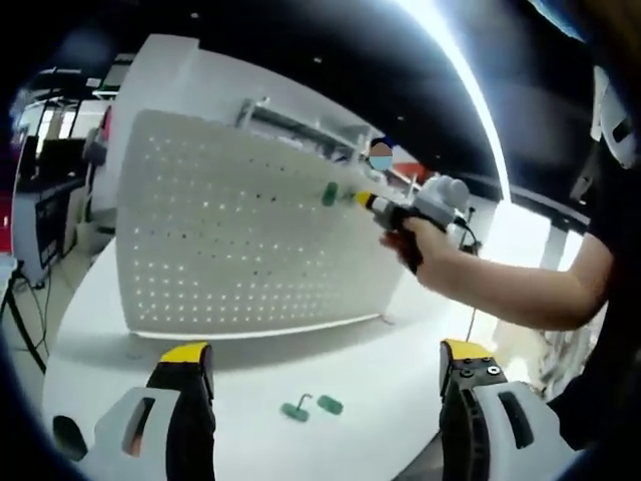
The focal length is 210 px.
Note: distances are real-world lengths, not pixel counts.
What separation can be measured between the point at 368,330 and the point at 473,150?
154.59 inches

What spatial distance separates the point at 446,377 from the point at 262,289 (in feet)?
1.12

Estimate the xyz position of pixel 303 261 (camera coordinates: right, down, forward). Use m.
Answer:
(-0.038, 0.030, 0.399)

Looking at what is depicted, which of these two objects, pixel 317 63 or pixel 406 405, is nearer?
pixel 406 405

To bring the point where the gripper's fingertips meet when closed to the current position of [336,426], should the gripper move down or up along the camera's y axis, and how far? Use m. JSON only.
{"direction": "down", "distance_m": 0.233}

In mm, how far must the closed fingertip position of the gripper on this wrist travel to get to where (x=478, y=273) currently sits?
191

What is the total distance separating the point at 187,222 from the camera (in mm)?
257

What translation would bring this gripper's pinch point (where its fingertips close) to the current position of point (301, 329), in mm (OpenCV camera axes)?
(-50, 147, 347)

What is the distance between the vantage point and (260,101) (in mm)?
1747

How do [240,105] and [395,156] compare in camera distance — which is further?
[395,156]

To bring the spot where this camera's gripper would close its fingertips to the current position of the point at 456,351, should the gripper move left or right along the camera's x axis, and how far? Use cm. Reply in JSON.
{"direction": "right", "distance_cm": 6.8}

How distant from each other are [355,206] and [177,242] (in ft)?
1.08

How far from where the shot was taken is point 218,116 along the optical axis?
6.642ft

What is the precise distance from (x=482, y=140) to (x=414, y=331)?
3526mm

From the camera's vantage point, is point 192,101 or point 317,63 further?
point 317,63

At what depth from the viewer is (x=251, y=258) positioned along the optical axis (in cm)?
33.6

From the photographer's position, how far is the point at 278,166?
304 mm

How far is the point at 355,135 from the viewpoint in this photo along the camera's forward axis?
2.81 m

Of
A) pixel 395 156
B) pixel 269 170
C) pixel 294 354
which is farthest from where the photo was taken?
pixel 395 156

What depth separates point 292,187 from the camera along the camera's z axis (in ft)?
1.09

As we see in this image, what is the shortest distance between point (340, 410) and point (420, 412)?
0.557 feet

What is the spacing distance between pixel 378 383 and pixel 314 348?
0.518 ft

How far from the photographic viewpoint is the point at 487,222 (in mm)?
4026

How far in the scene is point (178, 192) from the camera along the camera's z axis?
23.4 cm

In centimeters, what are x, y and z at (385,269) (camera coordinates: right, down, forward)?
(16.9, 6.6, 57.1)

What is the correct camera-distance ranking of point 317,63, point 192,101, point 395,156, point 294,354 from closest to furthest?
point 294,354 < point 192,101 < point 317,63 < point 395,156

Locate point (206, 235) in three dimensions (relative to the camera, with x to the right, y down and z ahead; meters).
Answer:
(-0.173, -0.013, 0.280)
